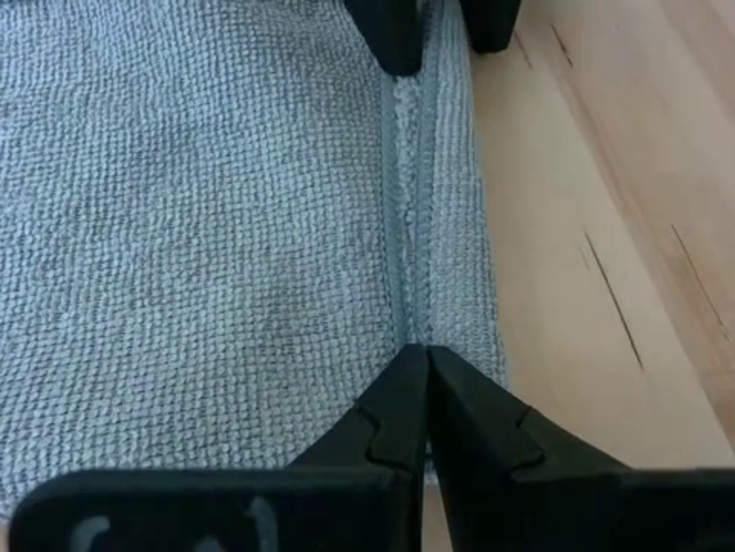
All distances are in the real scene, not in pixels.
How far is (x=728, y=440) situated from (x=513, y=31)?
0.122 m

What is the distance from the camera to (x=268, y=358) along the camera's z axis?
0.345 ft

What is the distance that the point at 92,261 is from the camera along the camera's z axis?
0.371 ft

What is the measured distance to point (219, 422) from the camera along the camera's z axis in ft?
0.329

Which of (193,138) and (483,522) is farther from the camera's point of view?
(193,138)

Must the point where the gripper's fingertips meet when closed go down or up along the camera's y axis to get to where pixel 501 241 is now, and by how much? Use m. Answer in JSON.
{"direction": "up", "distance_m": 0.029}

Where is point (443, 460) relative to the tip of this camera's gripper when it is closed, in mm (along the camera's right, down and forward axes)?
(0, 12, -23)

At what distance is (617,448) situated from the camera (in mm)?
105

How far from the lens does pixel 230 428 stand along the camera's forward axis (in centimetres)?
10.0

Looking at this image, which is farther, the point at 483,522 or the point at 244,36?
the point at 244,36

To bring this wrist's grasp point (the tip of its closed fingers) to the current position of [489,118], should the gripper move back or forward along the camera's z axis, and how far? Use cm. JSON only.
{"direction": "forward", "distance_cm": 2.6}

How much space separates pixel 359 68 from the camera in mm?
133

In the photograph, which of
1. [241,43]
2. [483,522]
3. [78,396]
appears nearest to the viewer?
[483,522]

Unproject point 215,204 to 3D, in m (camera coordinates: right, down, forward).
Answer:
(-0.036, -0.017, 0.118)

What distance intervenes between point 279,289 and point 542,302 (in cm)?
6.2

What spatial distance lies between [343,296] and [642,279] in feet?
0.240

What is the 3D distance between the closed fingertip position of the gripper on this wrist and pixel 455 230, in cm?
3.1

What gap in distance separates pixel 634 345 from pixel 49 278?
0.134 metres

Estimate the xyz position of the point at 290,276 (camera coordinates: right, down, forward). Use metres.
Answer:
(-0.017, 0.000, 0.112)

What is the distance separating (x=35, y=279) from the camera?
0.364 feet

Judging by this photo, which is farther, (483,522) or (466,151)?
(466,151)

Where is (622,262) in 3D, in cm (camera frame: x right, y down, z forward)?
(6.3, -0.3, 12.1)

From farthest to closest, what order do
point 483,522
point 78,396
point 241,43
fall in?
point 241,43 > point 78,396 > point 483,522

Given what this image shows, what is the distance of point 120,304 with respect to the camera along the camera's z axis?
11.0 centimetres

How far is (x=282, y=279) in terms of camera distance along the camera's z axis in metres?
0.111

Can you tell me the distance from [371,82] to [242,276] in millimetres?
62
